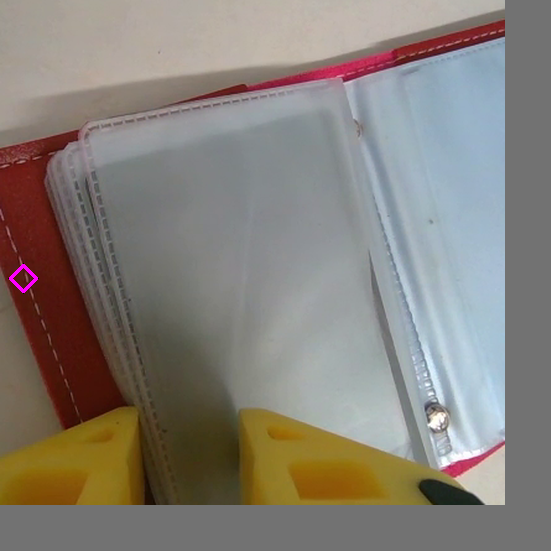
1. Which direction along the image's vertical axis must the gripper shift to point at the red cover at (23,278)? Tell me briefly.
Up, in its own frame.
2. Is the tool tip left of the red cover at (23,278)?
nope
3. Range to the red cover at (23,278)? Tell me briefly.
It's 0.090 meters away.
